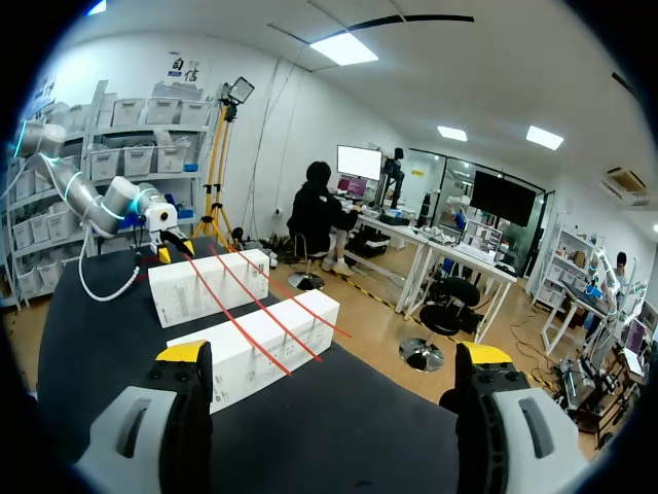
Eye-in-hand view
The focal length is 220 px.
[INFO] blocks (x, y): x=239, y=375
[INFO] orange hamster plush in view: Nope
